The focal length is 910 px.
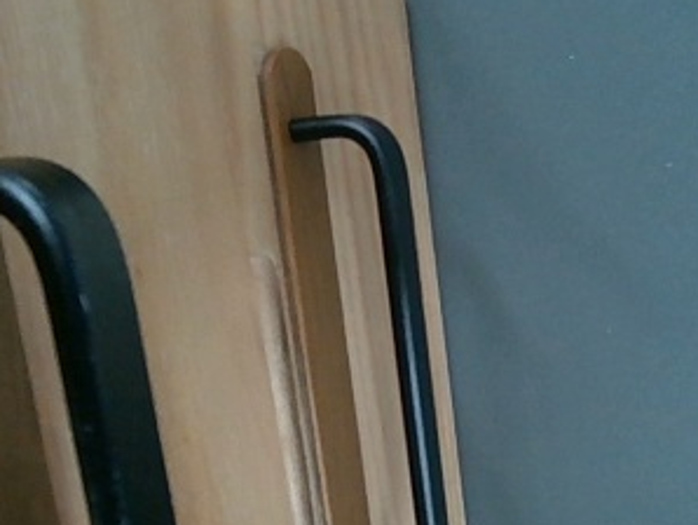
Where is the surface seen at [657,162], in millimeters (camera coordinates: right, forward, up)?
(126, 363, 41)

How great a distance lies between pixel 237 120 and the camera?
248 mm

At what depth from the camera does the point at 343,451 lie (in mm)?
293

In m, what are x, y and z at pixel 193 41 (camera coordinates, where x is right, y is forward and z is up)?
(-0.039, 0.229, 0.055)

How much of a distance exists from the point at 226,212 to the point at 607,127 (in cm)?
19.5

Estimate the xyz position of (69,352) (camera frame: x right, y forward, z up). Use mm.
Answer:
(-39, 128, -13)

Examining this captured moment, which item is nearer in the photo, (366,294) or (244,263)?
(244,263)

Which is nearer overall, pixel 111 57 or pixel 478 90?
pixel 111 57

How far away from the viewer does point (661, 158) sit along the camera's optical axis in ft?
1.189

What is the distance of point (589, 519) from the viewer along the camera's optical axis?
1.324ft

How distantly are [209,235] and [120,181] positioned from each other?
1.52 inches

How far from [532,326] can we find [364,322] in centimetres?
11.1

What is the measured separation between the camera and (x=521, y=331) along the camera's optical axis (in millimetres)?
400

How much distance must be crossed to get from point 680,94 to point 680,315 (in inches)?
3.56

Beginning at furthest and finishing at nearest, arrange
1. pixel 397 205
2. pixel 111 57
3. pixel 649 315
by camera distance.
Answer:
pixel 649 315
pixel 397 205
pixel 111 57

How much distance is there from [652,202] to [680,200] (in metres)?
0.011

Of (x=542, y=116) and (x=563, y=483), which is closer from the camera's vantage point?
(x=542, y=116)

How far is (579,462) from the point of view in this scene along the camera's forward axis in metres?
0.400

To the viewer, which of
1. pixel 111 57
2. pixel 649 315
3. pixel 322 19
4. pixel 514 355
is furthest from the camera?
pixel 514 355

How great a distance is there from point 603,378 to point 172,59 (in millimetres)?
250

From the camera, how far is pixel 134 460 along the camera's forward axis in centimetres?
13.3

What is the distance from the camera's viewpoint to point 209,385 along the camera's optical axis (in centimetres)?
22.3

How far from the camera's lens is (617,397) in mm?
388
